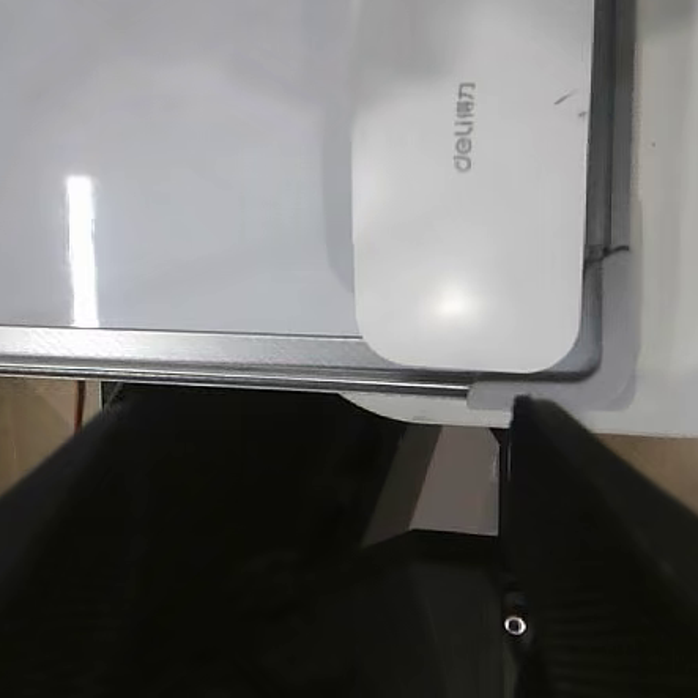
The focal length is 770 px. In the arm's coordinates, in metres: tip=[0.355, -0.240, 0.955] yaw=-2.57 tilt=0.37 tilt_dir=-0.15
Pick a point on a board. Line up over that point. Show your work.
Board: at (60, 131)
Where the gripper would land: (413, 318)
Offset right in the image ~ -0.128 m
Offset up in the image ~ 0.051 m
Image right, in the arm's axes = (cos(yaw), sin(yaw)) = (cos(-2.57), sin(-2.57)) = (-0.841, -0.541)
Image up, in the arm's axes = (-sin(yaw), cos(yaw)) = (0.541, -0.841)
Move = offset right * image right + offset up * image up = -0.128 * (-0.841, -0.541) + 0.051 * (0.541, -0.841) = (0.135, 0.026) m
Goal = tip + move = (0.355, -0.240) + (0.135, 0.026) = (0.490, -0.214) m
Distance to move = sqrt(0.135**2 + 0.026**2) = 0.137 m
Lined up already (within 0.02 m)? 0.137 >= 0.02, so no
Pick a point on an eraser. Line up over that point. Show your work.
Eraser: at (471, 164)
Where the gripper would land: (413, 318)
Offset right in the image ~ 0.015 m
Offset up in the image ~ 0.042 m
Image right, in the arm's axes = (cos(yaw), sin(yaw)) = (cos(-2.57), sin(-2.57)) = (-0.841, -0.541)
Image up, in the arm's axes = (-sin(yaw), cos(yaw)) = (0.541, -0.841)
Move = offset right * image right + offset up * image up = 0.015 * (-0.841, -0.541) + 0.042 * (0.541, -0.841) = (0.010, -0.043) m
Goal = tip + move = (0.355, -0.240) + (0.010, -0.043) = (0.365, -0.283) m
Distance to move = sqrt(0.010**2 + (-0.043)**2) = 0.044 m
Lined up already (within 0.02 m)? 0.044 >= 0.02, so no
